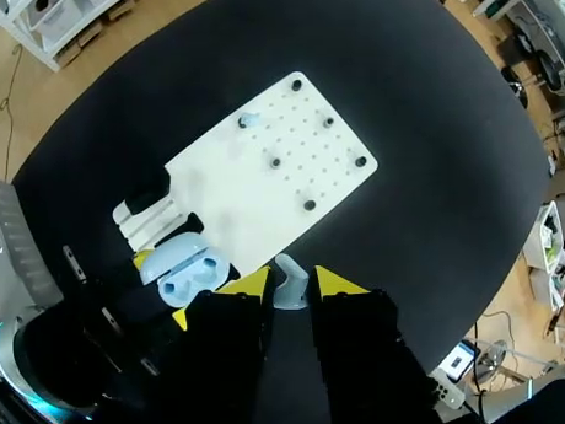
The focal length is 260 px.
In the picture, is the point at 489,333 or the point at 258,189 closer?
the point at 258,189

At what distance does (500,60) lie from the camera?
1.22 meters

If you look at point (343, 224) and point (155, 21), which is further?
point (155, 21)

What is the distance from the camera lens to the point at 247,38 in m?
0.29

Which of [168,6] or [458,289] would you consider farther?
[168,6]

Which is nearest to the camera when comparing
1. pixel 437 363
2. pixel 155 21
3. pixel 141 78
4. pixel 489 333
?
pixel 141 78

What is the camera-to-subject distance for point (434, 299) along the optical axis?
0.31 meters

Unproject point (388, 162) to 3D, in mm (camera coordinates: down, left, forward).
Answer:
(-60, -134, 305)

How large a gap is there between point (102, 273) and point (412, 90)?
497mm

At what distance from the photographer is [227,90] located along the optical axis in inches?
11.41

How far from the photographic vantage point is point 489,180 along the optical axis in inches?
12.63

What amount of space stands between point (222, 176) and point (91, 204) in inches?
7.48

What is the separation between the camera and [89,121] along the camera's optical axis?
0.899 feet

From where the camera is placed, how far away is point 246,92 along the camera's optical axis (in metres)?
0.29

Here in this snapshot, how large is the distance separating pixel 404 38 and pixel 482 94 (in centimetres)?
17.7

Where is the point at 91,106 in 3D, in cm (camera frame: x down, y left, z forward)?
(-13.6, 27.8, 27.4)

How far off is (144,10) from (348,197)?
1576 mm

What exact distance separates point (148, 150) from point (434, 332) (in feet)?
1.53

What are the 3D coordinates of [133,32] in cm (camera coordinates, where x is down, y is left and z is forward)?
(-93.0, 85.1, 99.1)

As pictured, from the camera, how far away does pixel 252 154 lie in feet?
0.94

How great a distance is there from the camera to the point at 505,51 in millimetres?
1176

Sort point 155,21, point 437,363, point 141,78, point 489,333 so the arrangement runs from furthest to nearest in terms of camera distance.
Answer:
point 489,333
point 155,21
point 437,363
point 141,78

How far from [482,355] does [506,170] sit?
1681 mm
